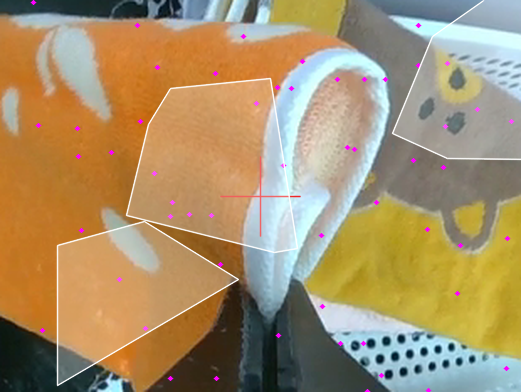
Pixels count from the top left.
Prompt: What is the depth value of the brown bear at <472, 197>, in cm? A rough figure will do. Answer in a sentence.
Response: The distance from the camera to the brown bear at <472, 197> is 33 centimetres.

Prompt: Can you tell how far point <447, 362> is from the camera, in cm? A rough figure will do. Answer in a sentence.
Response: The camera is separated from point <447, 362> by 43 centimetres.

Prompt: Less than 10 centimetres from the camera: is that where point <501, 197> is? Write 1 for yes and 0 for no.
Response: 0

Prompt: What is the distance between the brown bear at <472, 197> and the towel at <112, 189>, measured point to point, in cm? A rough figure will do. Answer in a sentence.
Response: The segment joining the brown bear at <472, 197> and the towel at <112, 189> has a length of 22 centimetres.

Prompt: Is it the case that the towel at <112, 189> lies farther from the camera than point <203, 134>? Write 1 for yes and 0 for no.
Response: 1

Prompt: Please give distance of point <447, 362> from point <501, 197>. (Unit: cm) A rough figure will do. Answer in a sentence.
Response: Between point <447, 362> and point <501, 197>, the distance is 15 centimetres.

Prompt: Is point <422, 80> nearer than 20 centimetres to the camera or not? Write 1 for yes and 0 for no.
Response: 0

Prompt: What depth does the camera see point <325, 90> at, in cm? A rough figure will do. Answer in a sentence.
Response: Measured from the camera, point <325, 90> is 13 centimetres away.

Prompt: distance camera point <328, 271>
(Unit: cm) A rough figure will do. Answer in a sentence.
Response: Point <328, 271> sits 29 centimetres from the camera.

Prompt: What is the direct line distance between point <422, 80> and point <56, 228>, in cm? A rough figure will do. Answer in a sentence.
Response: The direct distance between point <422, 80> and point <56, 228> works out to 19 centimetres.

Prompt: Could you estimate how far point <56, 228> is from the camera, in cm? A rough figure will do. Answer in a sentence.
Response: Along the camera's viewing axis, point <56, 228> is 19 centimetres out.

